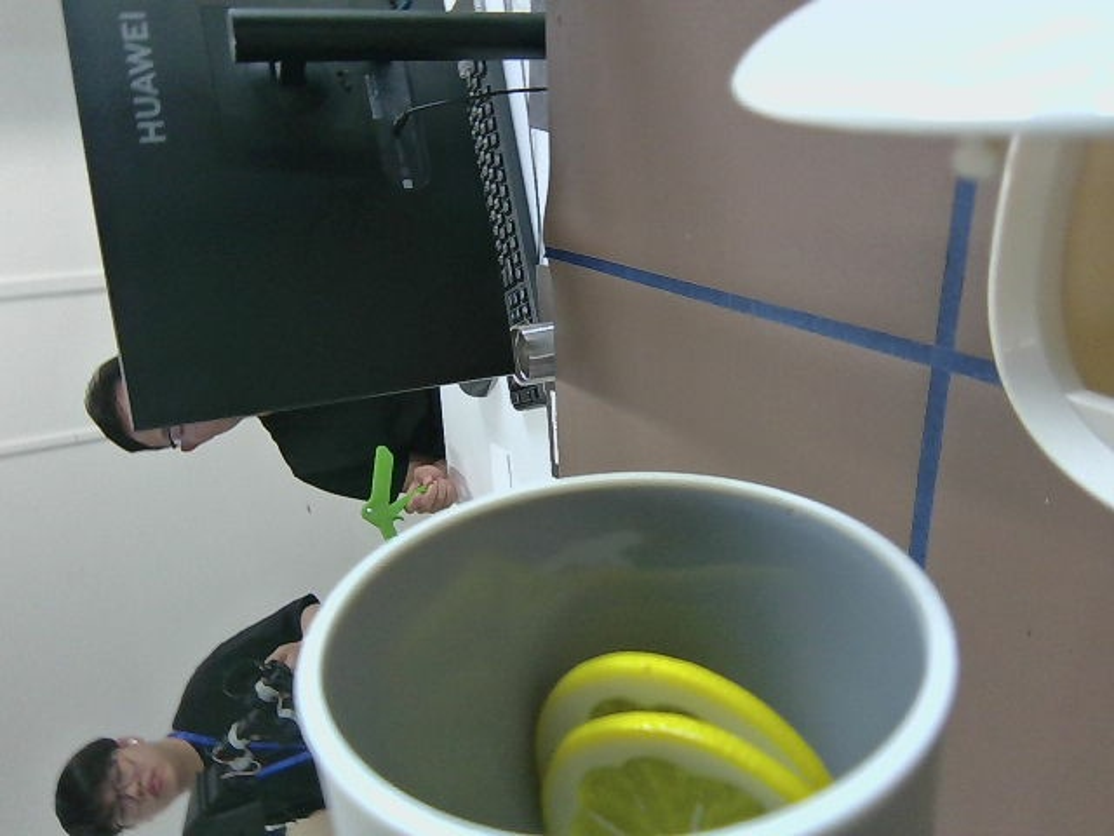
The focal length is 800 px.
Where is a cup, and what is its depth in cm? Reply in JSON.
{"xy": [439, 645], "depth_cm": 14.4}
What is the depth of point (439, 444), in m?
1.58
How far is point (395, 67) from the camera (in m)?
0.70
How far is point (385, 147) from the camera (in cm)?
70.4
